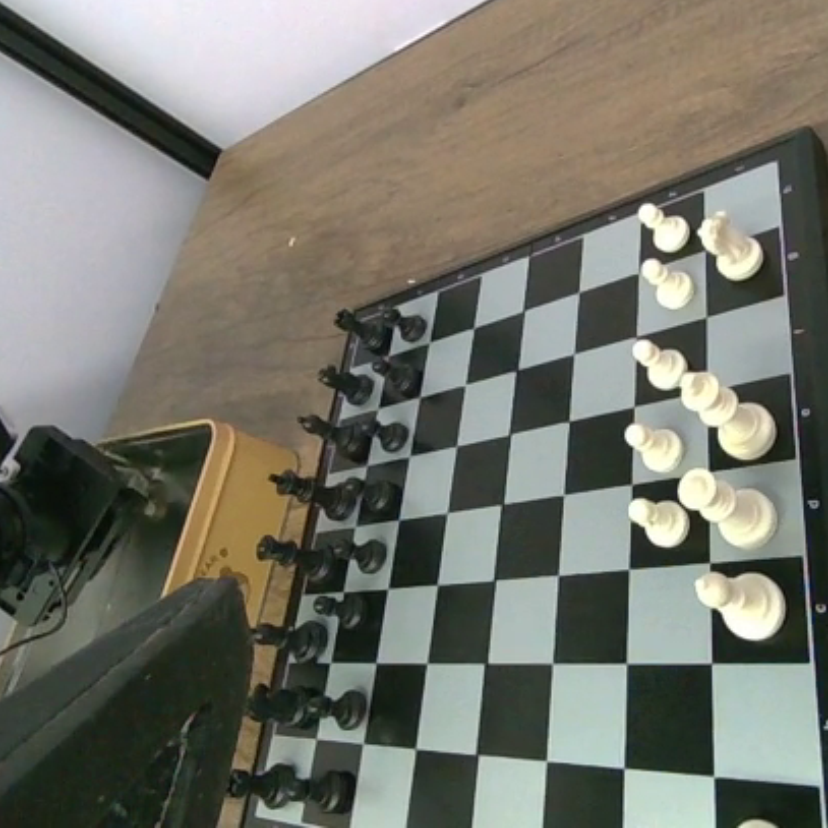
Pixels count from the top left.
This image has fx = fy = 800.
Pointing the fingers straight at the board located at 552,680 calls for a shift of 0 in to the right and 6 in down.
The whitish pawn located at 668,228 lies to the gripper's right.
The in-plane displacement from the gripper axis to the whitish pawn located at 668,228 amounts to 2 in to the right and 1 in down.
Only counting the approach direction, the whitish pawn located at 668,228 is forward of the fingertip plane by 10 in.
